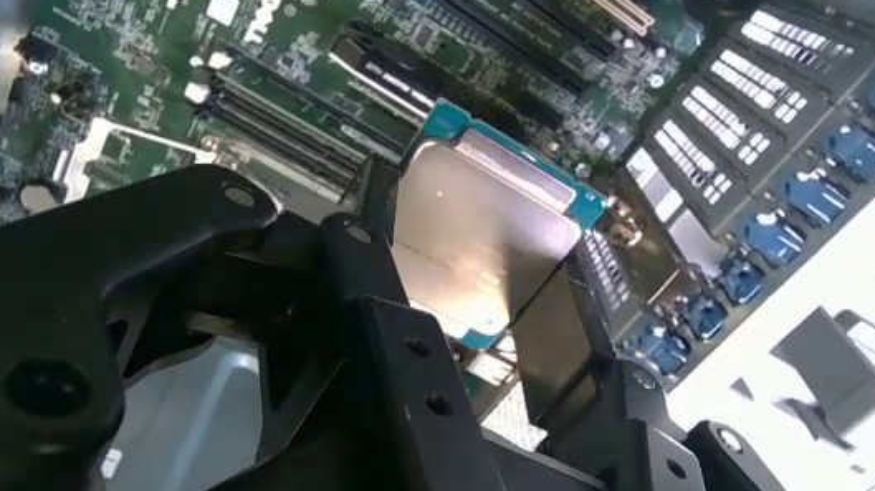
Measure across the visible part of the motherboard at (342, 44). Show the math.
Physical span ≈ 32.9 cm
Edge pixels: (20, 44), (700, 44)
Span in pixels = 700 - 20 = 680 px
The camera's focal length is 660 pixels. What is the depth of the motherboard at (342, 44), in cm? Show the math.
Depth = focal length * physical span / span in pixels = 660 * 32.9 / 680 = 31.9 cm
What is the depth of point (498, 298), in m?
0.157
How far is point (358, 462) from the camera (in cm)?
7.7
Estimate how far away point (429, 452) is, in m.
0.070
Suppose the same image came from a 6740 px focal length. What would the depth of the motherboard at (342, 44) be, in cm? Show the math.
Depth = focal length * physical span / span in pixels = 6740 * 32.9 / 680 = 326.1 cm
